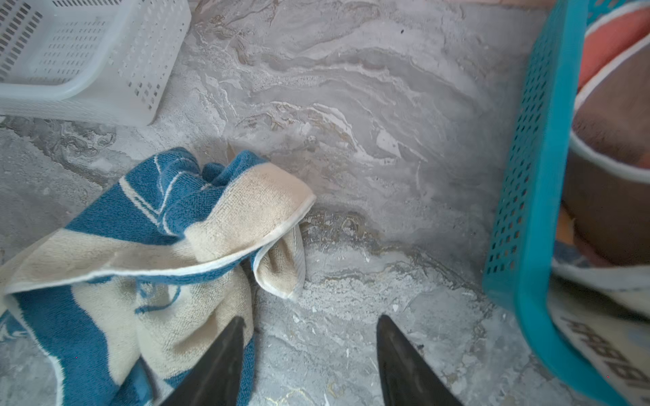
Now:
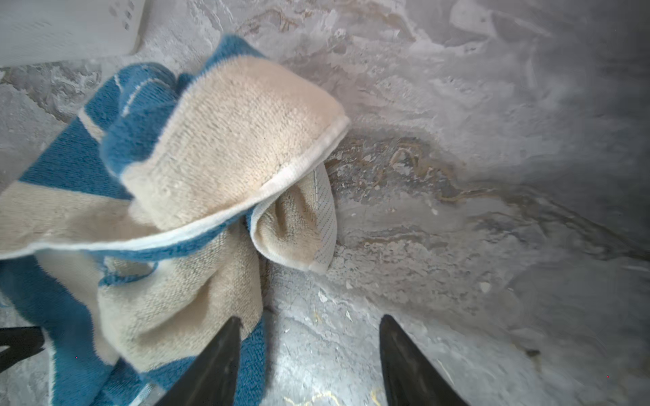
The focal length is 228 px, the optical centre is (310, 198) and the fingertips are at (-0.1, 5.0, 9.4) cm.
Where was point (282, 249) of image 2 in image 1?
[274, 281]
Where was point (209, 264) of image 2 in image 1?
[221, 293]
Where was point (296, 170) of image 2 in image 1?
[283, 228]
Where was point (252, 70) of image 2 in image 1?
[261, 174]
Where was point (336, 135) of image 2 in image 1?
[306, 207]
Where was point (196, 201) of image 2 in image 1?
[226, 245]
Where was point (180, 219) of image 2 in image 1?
[215, 255]
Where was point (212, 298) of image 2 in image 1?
[220, 320]
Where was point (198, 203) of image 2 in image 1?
[226, 246]
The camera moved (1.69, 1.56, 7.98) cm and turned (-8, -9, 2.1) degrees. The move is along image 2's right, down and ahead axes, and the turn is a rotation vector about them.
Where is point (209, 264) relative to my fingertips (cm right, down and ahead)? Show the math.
Match in image 1: (221, 293)
Lens distortion: small
Corrected for the turn = (221, 293) rotated by (8, 9, -2.1) degrees = (266, 256)
Parallax in x = 266 − 209 = 57 px
Pixels from centre = 266 − 310 = -44 px
Depth = (focal length × move right − pixels from centre × move ahead) / parallax = (228 × 1.69 − (-44) × 7.98) / 57 = (385.32 − (-351.12)) / 57 = 736.44 / 57 = 12.9 cm
Right of the camera ≈ -5.7 cm
Down from the camera ≈ 3.5 cm
Offset = (right, down, depth) − fingertips = (-5.7, 3.5, 12.9) − (-0.1, 5.0, 9.4) = (-5.6, -1.5, 3.5) cm
Between the fingers? no
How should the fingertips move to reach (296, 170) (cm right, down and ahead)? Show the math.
Match in image 1: (283, 228)
Lens distortion: small, but non-square pixels can throw off triangulation
Depth ≈ 9.6 cm
Right of the camera = (x − centre x) × depth / focal length = (296 − 310) × 9.6 / 228 = -0.6 cm
Down from the camera = (y − centre y) × depth / focal length = (170 − 198) × 9.6 / 228 = -1.2 cm
Offset = (right, down, depth) − fingertips = (-0.6, -1.2, 9.6) − (-0.1, 5.0, 9.4) = (-0.5, -6.2, 0.2) cm
Between the fingers? no
